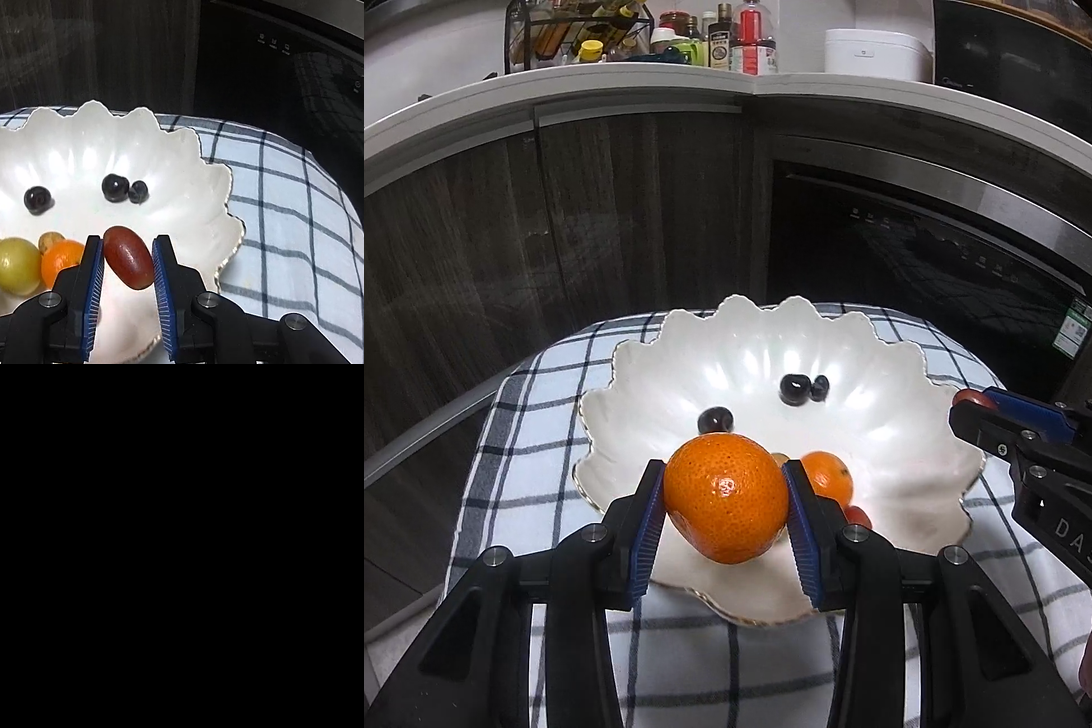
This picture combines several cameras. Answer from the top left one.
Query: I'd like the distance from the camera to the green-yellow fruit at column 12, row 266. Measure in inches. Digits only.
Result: 7.3
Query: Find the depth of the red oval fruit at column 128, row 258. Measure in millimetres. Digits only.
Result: 113
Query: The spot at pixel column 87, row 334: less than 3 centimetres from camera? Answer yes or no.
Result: no
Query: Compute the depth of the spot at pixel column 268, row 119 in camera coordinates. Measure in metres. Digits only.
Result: 0.525
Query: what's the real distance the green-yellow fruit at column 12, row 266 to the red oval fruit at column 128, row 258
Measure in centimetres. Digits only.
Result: 13.1
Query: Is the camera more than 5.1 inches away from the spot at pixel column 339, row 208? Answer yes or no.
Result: yes
